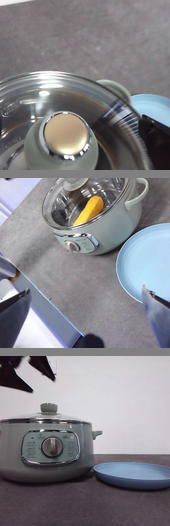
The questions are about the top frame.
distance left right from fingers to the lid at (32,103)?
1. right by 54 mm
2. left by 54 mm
2. left by 54 mm
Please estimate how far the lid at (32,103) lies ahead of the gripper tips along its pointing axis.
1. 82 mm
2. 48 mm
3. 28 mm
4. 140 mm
4. 140 mm
